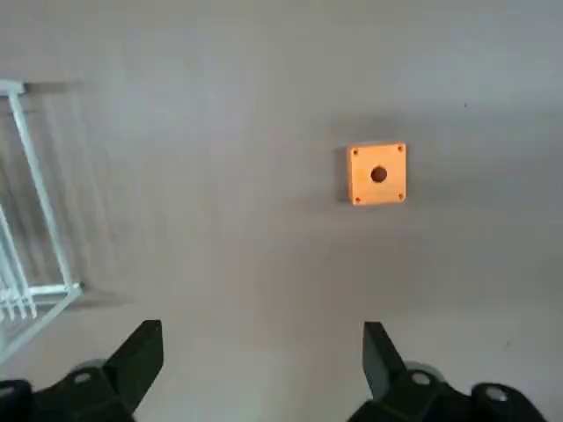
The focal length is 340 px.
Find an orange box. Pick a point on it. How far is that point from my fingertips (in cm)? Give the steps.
Where the fingertips would meet: at (264, 326), depth ≈ 15.6 cm
Orange box: at (376, 166), depth ≈ 45.0 cm
Ahead = object depth - fingertip depth = 45.0 - 15.6 = 29.4 cm
Right of the fingertips ≈ 13.1 cm
Down from the fingertips ≈ -11.6 cm
Total distance = √(ahead² + right² + down²) = √(29.4² + 13.1² + (-11.6)²) = 34.2 cm
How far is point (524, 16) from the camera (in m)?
0.424
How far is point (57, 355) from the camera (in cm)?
57.1
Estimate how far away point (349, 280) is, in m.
0.526
